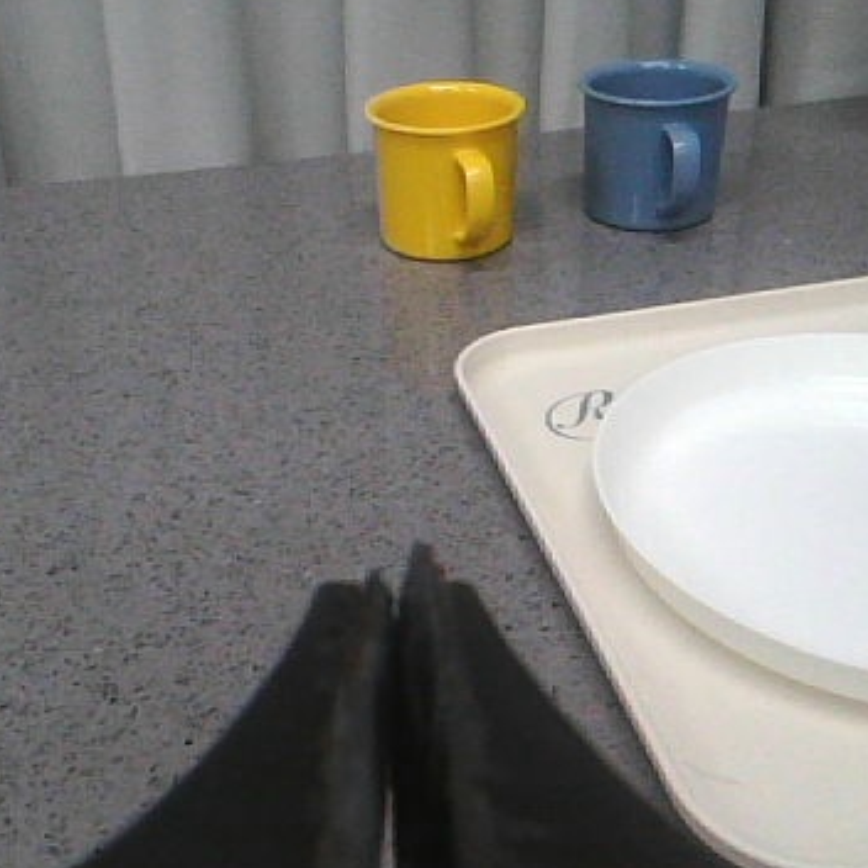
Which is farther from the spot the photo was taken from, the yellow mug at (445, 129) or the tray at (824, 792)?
The yellow mug.
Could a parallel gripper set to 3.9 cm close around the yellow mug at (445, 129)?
No.
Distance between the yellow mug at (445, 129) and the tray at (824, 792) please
34.5 cm.
